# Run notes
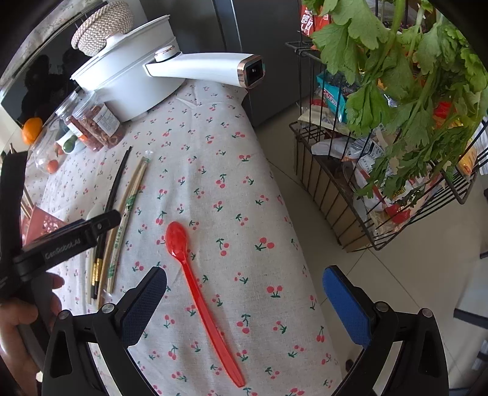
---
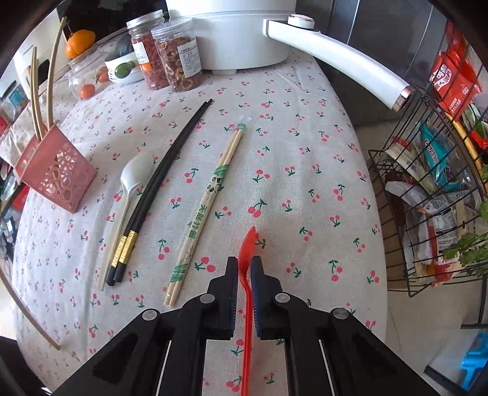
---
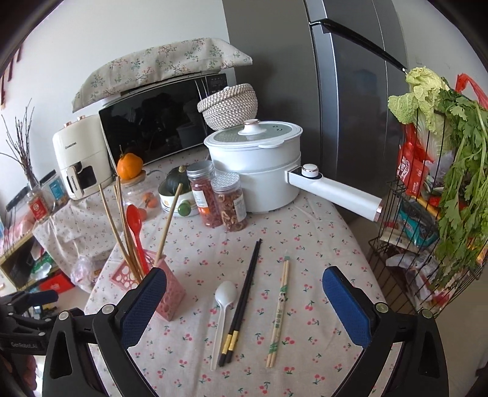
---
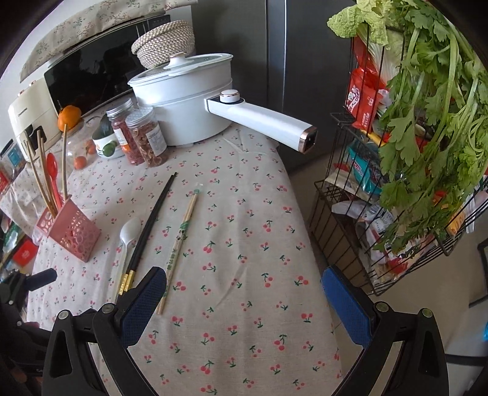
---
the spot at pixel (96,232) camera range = 251mm
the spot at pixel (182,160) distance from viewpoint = 357mm
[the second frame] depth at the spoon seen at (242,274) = 126mm
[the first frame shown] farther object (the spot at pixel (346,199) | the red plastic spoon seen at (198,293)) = the spot at pixel (346,199)
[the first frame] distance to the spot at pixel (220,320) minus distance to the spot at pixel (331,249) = -305mm
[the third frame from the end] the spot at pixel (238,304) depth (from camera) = 134mm
